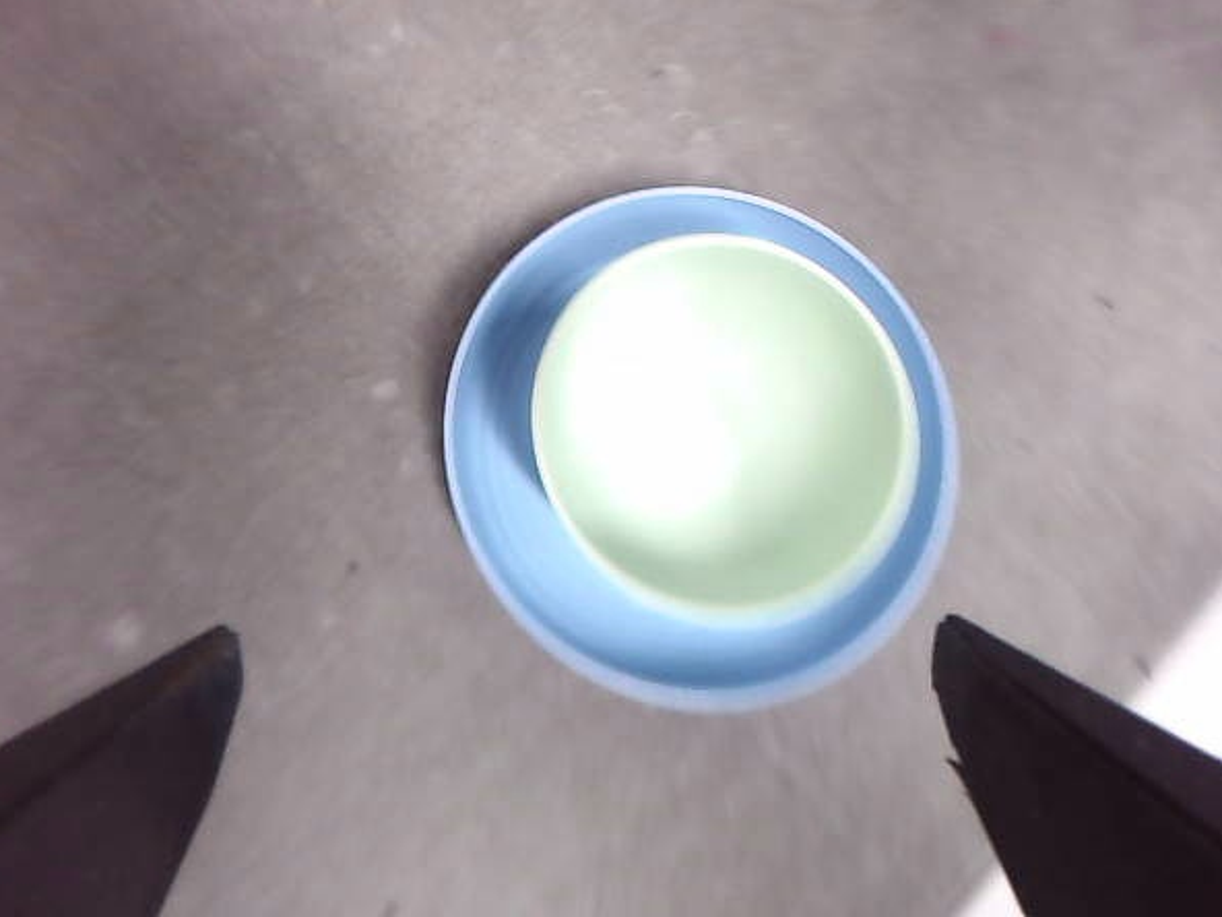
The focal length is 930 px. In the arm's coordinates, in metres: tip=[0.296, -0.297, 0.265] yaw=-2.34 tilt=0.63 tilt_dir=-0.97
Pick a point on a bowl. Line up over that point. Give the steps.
Bowl: at (725, 424)
Where the gripper would land: (504, 665)
Gap right in the image ≈ 0.089 m
Gap up in the image ≈ 0.095 m
Image right, in the arm's axes = (cos(yaw), sin(yaw)) = (cos(-2.34), sin(-2.34)) = (-0.696, -0.718)
Image up, in the arm's axes = (-sin(yaw), cos(yaw)) = (0.718, -0.696)
Move = gap right * image right + gap up * image up = 0.089 * (-0.696, -0.718) + 0.095 * (0.718, -0.696) = (0.006, -0.130) m
Target = tip + move = (0.296, -0.297) + (0.006, -0.130) = (0.302, -0.427) m
Length of the move = sqrt(0.006^2 + (-0.130)^2) = 0.130 m
Lined up to begin with (within 0.02 m)? 0.130 >= 0.02, so no
